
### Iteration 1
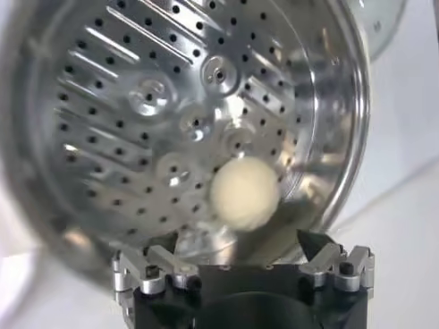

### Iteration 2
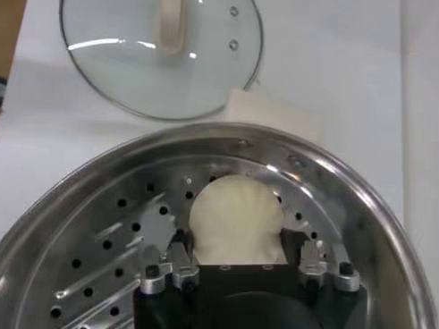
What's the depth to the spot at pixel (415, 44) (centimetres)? 51.2 centimeters
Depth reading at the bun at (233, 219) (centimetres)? 22.2 centimeters
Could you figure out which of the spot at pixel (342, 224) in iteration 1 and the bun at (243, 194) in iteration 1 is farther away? The spot at pixel (342, 224) in iteration 1
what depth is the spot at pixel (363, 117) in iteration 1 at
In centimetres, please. 27.7 centimeters
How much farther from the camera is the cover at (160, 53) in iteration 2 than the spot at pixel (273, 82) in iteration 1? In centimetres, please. 10.5 centimeters
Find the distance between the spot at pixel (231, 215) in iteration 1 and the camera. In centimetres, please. 29.9 centimeters
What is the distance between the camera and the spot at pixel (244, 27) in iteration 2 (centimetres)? 45.4 centimeters
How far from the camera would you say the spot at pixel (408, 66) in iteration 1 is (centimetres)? 56.9 centimeters
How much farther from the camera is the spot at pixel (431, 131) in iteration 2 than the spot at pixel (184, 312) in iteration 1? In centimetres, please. 32.5 centimeters
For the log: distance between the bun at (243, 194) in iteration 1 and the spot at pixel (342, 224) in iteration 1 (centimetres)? 38.0 centimeters
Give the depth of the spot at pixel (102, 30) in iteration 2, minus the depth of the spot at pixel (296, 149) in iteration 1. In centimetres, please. 7.1 centimeters
